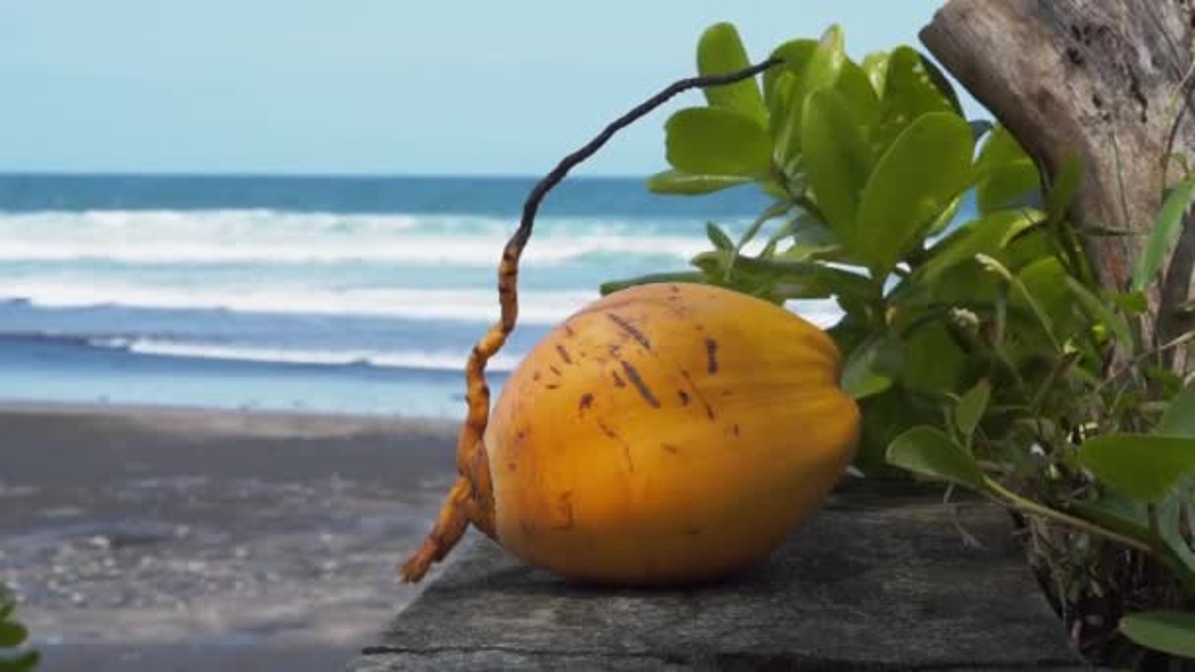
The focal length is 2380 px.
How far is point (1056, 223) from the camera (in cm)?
157.9
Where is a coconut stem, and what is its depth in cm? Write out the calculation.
Pixel: (492, 342)
Opposite edges: (405, 578), (681, 79)
Size in pixels = √((681 − 405)² + (578 − 79)²) = 570 px
Actual size ≈ 34.6 cm
Depth = focal length × actual size ÷ size in pixels = 2380 × 34.6 ÷ 570 = 144.5 cm
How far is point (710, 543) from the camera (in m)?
1.415
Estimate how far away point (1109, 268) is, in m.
1.550
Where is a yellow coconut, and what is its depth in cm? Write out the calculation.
Pixel: (659, 437)
Opposite edges: (407, 574), (836, 382)
Size in pixels = √((836 − 407)² + (574 − 382)²) = 470 px
Actual size ≈ 27.7 cm
Depth = focal length × actual size ÷ size in pixels = 2380 × 27.7 ÷ 470 = 140.3 cm
